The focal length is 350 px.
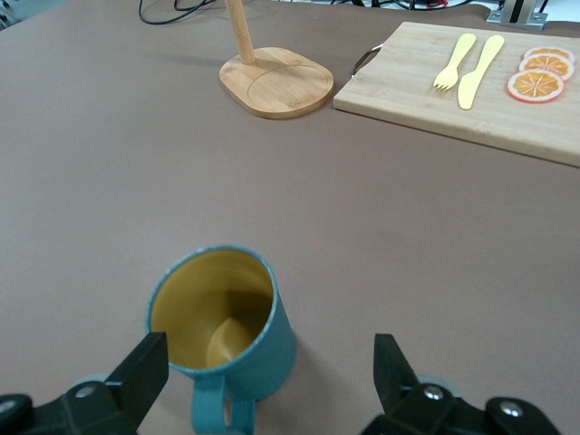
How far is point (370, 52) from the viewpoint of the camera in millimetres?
552

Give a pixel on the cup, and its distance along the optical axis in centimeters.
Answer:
[227, 317], 30.2 centimeters

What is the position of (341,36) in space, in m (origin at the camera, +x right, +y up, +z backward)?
(0.085, 0.324, -0.613)

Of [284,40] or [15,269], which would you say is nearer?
[15,269]

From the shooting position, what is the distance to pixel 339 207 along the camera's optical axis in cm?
36.8

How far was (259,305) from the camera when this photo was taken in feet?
0.980

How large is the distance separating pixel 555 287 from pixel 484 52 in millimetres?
347

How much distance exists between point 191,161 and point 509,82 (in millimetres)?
406

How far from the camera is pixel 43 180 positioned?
18.94 inches

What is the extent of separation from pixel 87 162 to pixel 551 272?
55.9 cm

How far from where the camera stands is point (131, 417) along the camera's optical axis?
121mm

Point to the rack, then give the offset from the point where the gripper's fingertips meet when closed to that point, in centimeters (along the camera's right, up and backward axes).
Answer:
(276, 82), offset (-1.4, 27.3, -36.5)

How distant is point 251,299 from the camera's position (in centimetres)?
29.2

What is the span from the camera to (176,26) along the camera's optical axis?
767mm

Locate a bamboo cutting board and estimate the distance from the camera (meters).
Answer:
[408,82], 0.465 meters

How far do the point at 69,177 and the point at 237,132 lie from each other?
23.9 cm

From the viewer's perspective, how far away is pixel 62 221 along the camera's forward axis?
423 mm

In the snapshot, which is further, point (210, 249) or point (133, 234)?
point (133, 234)

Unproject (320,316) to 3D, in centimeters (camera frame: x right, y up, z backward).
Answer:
(2.3, -8.0, -29.7)

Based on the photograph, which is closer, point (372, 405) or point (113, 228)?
point (372, 405)
